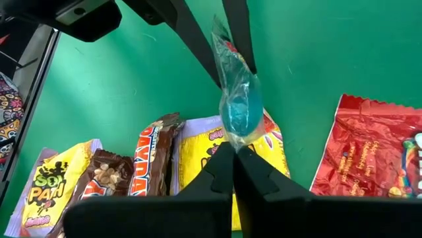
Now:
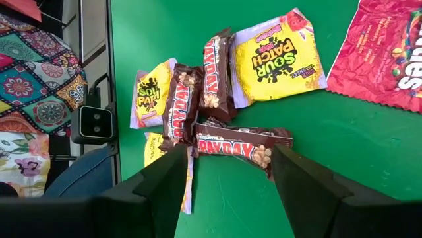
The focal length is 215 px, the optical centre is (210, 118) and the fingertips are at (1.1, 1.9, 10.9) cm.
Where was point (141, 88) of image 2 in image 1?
[40, 175]
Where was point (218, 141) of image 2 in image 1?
out of view
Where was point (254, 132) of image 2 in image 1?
out of view
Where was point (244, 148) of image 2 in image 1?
out of view
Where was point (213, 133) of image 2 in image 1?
out of view
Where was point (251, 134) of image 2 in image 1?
out of view
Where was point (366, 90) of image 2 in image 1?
out of view
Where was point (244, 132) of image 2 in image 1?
out of view
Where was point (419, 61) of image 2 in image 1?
out of view
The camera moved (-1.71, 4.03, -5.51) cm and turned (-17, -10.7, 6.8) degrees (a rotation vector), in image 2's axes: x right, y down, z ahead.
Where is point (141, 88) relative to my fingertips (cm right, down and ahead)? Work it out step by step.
Same point in image 1: (40, 175)
Lens distortion: small
Without the rotation = (40, 175) rotated by (17, 10.7, -6.8) degrees = (106, 122)
Parallax in x = 106 - 141 = -35 px
Pixels from centre = 106 - 210 = -104 px
Depth = (focal length * move right - pixels from centre * move ahead) / parallax = (215 * (-1.71) - (-104) * (-5.51)) / (-35) = (-367.65 - 573.04) / (-35) = -940.69 / (-35) = 26.9 cm
Right of the camera = (x - centre x) * depth / focal length = (141 - 210) * 26.9 / 215 = -8.6 cm
Down from the camera = (y - centre y) * depth / focal length = (88 - 118) * 26.9 / 215 = -3.8 cm
From the fingertips = (right, down, depth) - fingertips = (-8.6, -3.8, 26.9) - (1.1, 1.9, 10.9) = (-9.7, -5.7, 16.0) cm
Between the fingers? no
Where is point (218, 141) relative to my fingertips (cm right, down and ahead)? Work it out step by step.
Same point in image 1: out of view, so can't triangulate
Depth: about 18.3 cm
Right of the camera = (x - centre x) * depth / focal length = (218 - 210) * 18.3 / 215 = 0.7 cm
Down from the camera = (y - centre y) * depth / focal length = (141 - 118) * 18.3 / 215 = 2.0 cm
From the fingertips = (right, down, depth) - fingertips = (0.7, 2.0, 18.3) - (1.1, 1.9, 10.9) = (-0.4, 0.1, 7.4) cm
Between the fingers? no
